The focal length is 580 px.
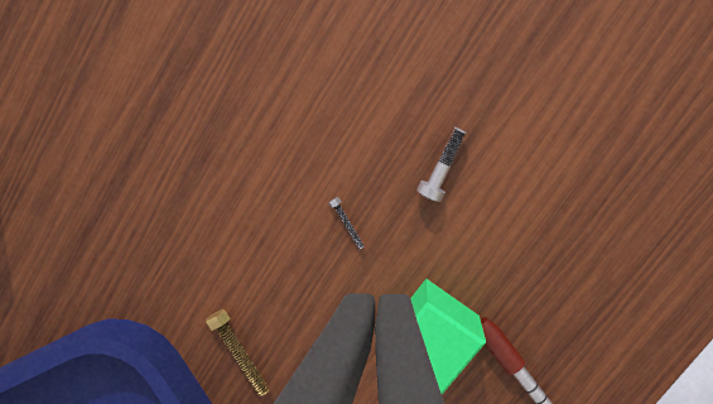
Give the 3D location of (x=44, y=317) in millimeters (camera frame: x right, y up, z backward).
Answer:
(-142, -53, -279)

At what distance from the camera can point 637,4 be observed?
8.82 inches

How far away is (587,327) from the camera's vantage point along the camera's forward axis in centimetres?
25.4

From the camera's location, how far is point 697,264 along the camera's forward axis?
24.3 centimetres

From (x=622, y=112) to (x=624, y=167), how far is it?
0.075 feet

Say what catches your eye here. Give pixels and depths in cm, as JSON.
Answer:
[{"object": "plug", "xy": [515, 365], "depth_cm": 25.1}, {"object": "bolt", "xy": [346, 221], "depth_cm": 25.2}, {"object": "block", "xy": [447, 331], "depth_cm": 22.9}]

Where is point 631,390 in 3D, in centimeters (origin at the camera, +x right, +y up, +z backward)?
(13.0, -8.9, -25.9)

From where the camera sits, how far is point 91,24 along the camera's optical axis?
248 millimetres

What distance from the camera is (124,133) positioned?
256 mm

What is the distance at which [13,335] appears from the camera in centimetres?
28.3

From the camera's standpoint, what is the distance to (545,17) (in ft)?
0.75

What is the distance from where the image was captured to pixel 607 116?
234 mm

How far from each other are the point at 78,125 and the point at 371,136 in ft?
0.40
